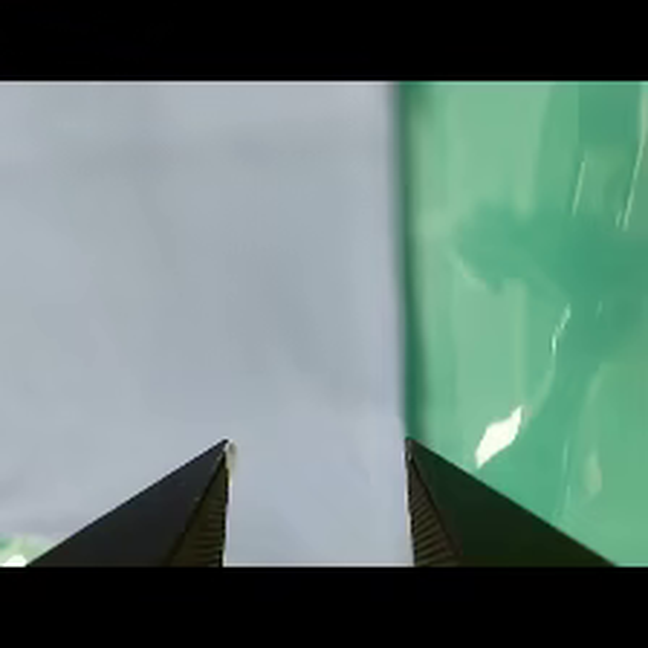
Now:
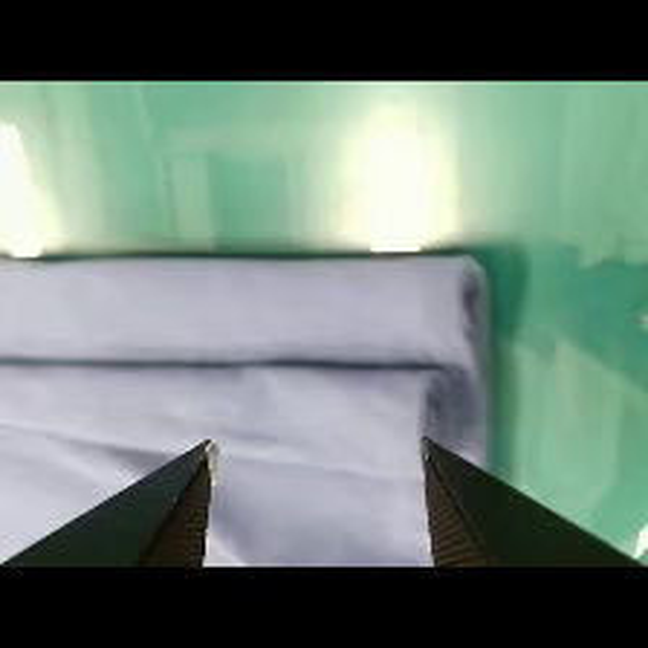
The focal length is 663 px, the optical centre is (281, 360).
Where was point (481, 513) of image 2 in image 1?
on the gripper
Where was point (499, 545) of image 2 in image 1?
on the gripper
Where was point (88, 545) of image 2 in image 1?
on the gripper
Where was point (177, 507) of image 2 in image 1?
on the gripper
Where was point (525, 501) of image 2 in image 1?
on the gripper
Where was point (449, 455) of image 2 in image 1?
on the gripper
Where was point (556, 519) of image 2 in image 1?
on the gripper
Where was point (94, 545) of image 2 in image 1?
on the gripper
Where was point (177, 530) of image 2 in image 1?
on the gripper
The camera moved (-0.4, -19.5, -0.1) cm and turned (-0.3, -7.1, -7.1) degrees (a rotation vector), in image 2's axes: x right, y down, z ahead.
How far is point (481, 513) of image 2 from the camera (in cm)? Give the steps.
Match in image 1: it moves with the camera, so can't triangulate
Depth ≈ 13.0 cm
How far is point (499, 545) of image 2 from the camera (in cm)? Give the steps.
Match in image 1: it moves with the camera, so can't triangulate
Depth ≈ 12.1 cm
